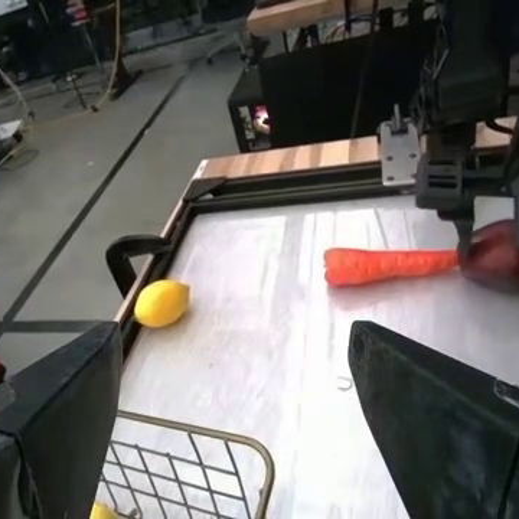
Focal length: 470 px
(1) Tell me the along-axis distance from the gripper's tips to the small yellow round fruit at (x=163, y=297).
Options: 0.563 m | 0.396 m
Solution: 0.396 m
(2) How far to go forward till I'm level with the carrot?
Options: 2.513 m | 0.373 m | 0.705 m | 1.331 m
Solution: 0.373 m
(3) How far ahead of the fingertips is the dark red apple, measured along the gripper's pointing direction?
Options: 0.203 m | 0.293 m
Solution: 0.293 m
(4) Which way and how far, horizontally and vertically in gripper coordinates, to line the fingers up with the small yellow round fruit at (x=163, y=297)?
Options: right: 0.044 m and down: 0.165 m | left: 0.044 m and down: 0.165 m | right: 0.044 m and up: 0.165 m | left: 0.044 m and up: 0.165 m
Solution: left: 0.044 m and down: 0.165 m
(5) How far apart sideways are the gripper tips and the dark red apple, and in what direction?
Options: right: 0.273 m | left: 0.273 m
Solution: right: 0.273 m
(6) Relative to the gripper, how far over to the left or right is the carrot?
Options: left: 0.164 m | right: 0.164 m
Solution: right: 0.164 m
